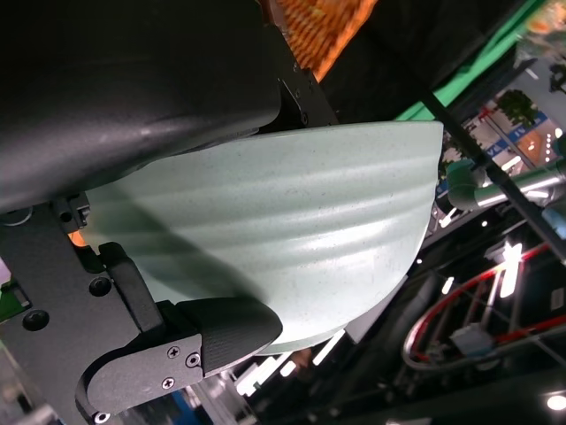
> what depth is the ribbed bowl wall at (283, 249) at
A. 4in
B. 7in
A
> Distance to pixel (453, 346) exceeds distance to pixel (72, 213) by how much?
A. 80in
B. 42in
C. 21in
D. 156in
D
> How far is pixel (432, 245) from where the picture was taken?
A. 217in
B. 422in
C. 821in
D. 112in
A
> How far off is pixel (409, 64) from whoever took this picture?
A. 117in
B. 26in
C. 56in
D. 13in
B
> Estimate depth: pixel (538, 249).
A. 95in
B. 170in
C. 53in
B
> Who's closer to the camera, pixel (296, 274) or pixel (60, 227)?
A. pixel (296, 274)
B. pixel (60, 227)
B
